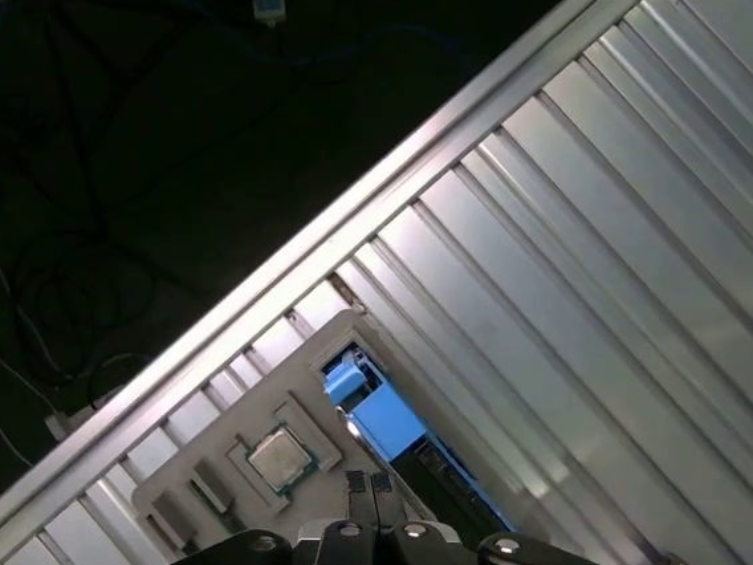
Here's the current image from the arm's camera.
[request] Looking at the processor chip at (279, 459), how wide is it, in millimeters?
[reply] 33 mm wide.
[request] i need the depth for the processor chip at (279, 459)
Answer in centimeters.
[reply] Roughly 35 cm from the viewpoint.
